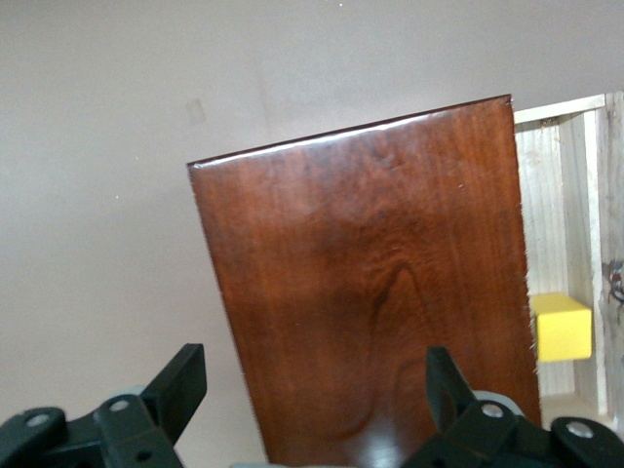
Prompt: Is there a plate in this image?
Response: no

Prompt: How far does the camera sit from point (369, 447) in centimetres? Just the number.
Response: 35.0

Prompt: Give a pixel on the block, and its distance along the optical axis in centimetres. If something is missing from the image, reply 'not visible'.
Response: (563, 327), 36.9 centimetres

